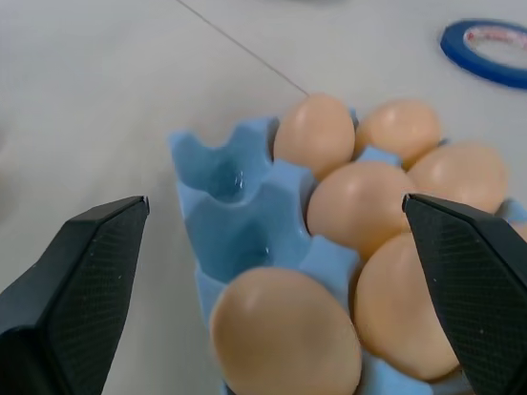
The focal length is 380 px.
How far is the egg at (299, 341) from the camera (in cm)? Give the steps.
Real size ≈ 4.7 cm
Endpoints: (212, 341), (358, 341)
Apparent size = 358 − 212 = 146 px
Distance = focal length × real size / apparent size = 380 × 4.7 / 146 = 12.2 cm
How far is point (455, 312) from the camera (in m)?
0.08
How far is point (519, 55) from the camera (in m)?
0.36
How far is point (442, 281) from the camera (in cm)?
8.4
